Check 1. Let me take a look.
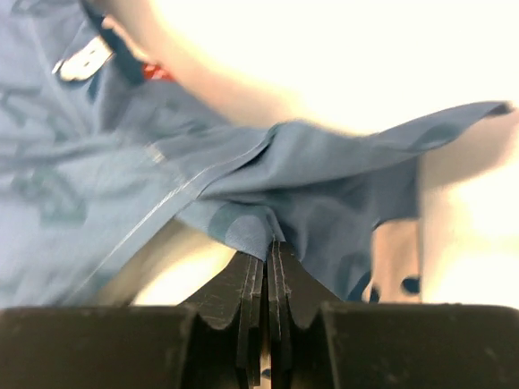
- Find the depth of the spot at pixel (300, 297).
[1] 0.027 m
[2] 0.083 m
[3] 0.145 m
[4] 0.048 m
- [2] 0.083 m
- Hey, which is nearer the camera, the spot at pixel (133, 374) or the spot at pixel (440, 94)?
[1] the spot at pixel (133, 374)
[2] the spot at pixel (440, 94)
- [1] the spot at pixel (133, 374)
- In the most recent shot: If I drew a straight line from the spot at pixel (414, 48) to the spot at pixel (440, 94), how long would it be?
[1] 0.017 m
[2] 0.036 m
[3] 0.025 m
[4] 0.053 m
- [2] 0.036 m
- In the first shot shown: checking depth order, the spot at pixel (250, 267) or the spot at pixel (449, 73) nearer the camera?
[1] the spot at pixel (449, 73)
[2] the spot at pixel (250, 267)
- [2] the spot at pixel (250, 267)
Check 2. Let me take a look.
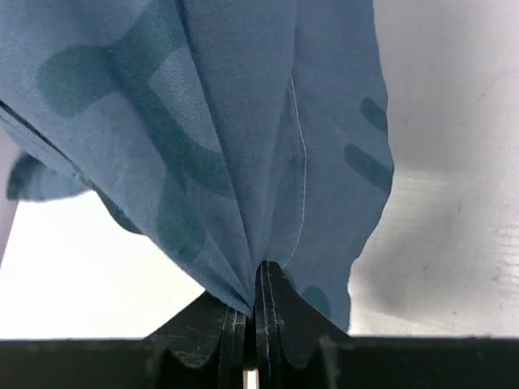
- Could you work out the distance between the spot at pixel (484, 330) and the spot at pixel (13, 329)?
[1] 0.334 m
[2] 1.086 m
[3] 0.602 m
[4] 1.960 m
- [3] 0.602 m
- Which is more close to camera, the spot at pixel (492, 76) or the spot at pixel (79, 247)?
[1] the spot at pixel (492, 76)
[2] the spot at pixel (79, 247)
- [1] the spot at pixel (492, 76)
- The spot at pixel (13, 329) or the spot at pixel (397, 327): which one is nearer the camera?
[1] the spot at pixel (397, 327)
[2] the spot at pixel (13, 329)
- [1] the spot at pixel (397, 327)
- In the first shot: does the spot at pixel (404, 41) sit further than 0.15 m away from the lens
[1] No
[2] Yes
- [2] Yes
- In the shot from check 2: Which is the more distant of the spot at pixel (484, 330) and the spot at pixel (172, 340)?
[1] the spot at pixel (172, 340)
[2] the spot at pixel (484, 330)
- [2] the spot at pixel (484, 330)
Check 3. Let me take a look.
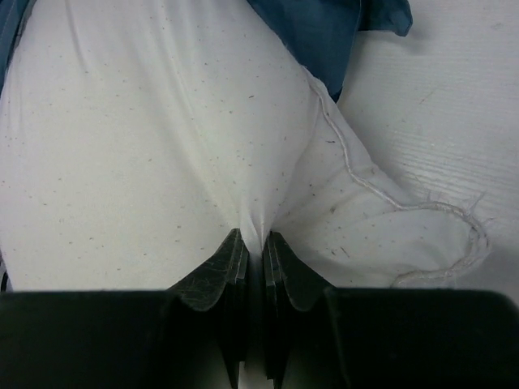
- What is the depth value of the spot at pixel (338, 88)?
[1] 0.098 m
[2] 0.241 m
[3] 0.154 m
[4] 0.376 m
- [2] 0.241 m
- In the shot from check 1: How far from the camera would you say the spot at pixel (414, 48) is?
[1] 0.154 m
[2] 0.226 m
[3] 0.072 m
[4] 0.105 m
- [2] 0.226 m
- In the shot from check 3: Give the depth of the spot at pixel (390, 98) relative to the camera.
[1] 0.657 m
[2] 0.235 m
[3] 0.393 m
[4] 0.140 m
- [2] 0.235 m
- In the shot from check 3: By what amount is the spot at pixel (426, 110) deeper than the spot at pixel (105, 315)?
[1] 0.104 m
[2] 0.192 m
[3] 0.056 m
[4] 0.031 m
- [2] 0.192 m
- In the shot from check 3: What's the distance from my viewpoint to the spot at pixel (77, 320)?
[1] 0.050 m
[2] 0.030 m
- [2] 0.030 m
